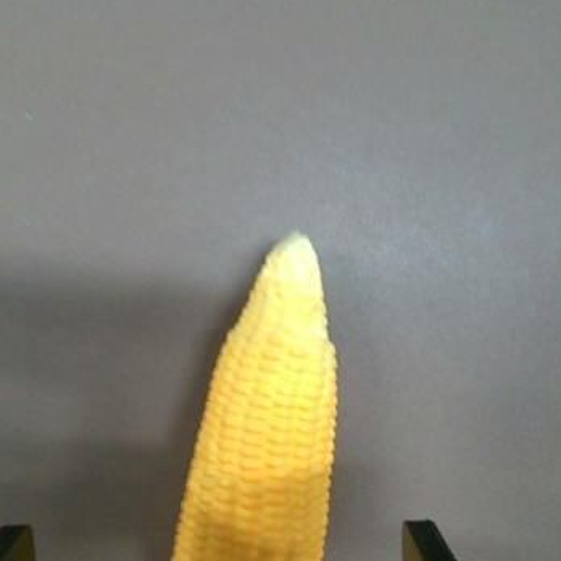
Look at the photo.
| TCP approach offset of the corn near (263,447) | 1.5 cm. |
| the corn near (263,447) lateral displacement from the fingertips | Right 1.1 cm. |
| Vertical fingertip aim correction toward the corn near (263,447) (wrist cam) | Up. |
